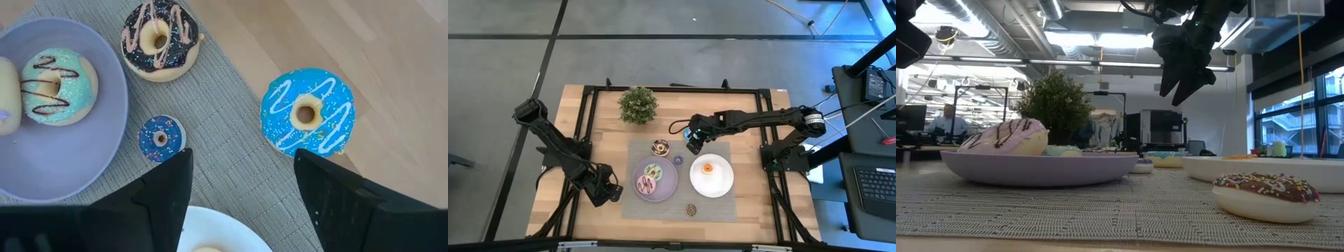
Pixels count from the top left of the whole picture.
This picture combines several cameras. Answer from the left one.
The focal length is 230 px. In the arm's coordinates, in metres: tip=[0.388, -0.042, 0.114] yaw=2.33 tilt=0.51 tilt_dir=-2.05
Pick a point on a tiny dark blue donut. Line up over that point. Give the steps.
Tiny dark blue donut: pixel (160, 138)
Where the gripper would land: (255, 159)
Offset right in the picture: about -0.097 m
Offset up in the picture: about 0.020 m
Picture right, in the arm's axes = (cos(yaw), sin(yaw)) = (cos(2.33), sin(2.33)) = (-0.688, 0.725)
Picture up, in the arm's axes = (-sin(yaw), cos(yaw)) = (-0.725, -0.688)
Move = offset right * picture right + offset up * picture up = -0.097 * (-0.688, 0.725) + 0.020 * (-0.725, -0.688) = (0.052, -0.084) m
New position = tip + move = (0.388, -0.042) + (0.052, -0.084) = (0.440, -0.126) m
Length of the move = sqrt(0.052^2 + (-0.084)^2) = 0.099 m
Lined up to begin with (within 0.02 m)? 0.099 >= 0.02, so no
